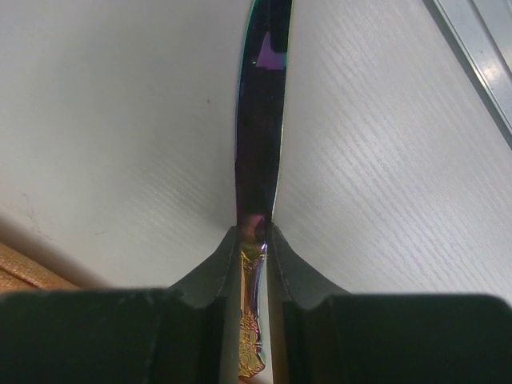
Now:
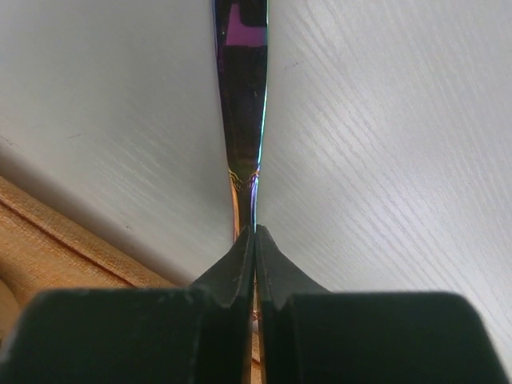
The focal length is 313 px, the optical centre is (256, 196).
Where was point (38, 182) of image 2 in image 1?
[71, 267]
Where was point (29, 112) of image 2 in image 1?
[64, 217]
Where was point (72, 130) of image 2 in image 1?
[97, 229]
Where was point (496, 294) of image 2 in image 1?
hidden
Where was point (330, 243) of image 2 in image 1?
hidden
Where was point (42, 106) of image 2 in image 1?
[74, 212]
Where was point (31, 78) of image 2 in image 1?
[66, 194]
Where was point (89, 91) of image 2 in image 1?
[110, 202]
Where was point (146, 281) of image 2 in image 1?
hidden
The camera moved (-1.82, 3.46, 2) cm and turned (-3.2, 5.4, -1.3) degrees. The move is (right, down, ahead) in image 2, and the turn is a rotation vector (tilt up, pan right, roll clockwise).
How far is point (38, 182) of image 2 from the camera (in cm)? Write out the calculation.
Same point in image 1: (71, 267)
Lens distortion: small
Corrected for the turn = (71, 267) rotated by (3.2, -5.4, 1.3) degrees = (30, 248)
Disparity in y = 248 - 182 = 66 px
Pixels from centre = 248 - 196 = 52 px
Depth = (focal length * move down - pixels from centre * move ahead) / disparity = (313 * 3.46 - 52 * 2) / 66 = (1082.98 - 104) / 66 = 978.98 / 66 = 14.8 cm
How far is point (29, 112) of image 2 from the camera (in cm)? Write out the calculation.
Same point in image 1: (64, 217)
Lens distortion: small
Corrected for the turn = (64, 217) rotated by (3.2, -5.4, 1.3) degrees = (21, 195)
Disparity in y = 195 - 112 = 83 px
Pixels from centre = 195 - 196 = -1 px
Depth = (focal length * move down - pixels from centre * move ahead) / disparity = (313 * 3.46 - (-1) * 2) / 83 = (1082.98 - (-2)) / 83 = 1084.98 / 83 = 13.1 cm
